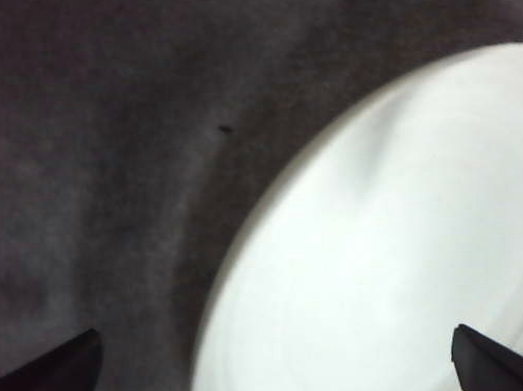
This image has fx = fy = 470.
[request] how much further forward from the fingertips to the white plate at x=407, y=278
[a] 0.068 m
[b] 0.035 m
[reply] a
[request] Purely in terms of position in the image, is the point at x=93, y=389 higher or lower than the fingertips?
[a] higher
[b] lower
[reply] b
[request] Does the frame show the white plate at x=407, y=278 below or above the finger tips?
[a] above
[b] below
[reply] a
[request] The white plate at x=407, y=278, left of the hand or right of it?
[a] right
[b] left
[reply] a
